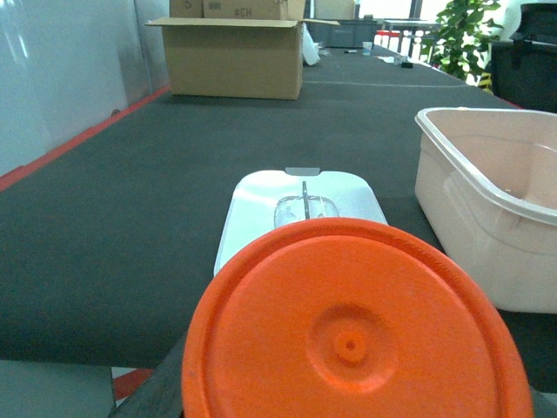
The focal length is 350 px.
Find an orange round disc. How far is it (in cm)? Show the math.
Position in the image: (339, 317)
Opposite edges: (193, 317), (499, 317)
Apparent size = 499 − 193 = 306 px
Real size ≈ 6.2 cm
Distance = focal length × real size ÷ apparent size = 350 × 6.2 ÷ 306 = 7.1 cm
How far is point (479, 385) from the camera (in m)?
0.065
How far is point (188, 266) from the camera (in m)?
0.453
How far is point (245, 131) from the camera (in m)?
0.927
